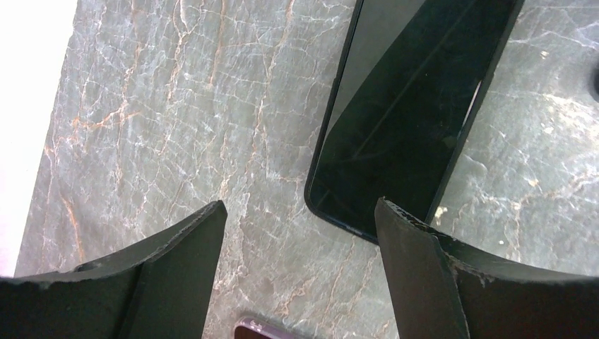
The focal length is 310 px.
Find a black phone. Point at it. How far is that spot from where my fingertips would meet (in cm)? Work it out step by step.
Where the fingertips would meet: pixel (300, 208), depth: about 14.9 cm
Black phone: pixel (423, 49), depth: about 15.3 cm
Ahead = object depth - fingertip depth = 15.3 - 14.9 = 0.4 cm
Right of the fingertips: about 6.2 cm
Down from the fingertips: about -8.0 cm
Distance = sqrt(ahead^2 + right^2 + down^2) = sqrt(0.4^2 + 6.2^2 + (-8.0)^2) = 10.1 cm
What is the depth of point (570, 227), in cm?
14.5
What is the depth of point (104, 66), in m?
0.28
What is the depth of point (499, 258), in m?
0.08
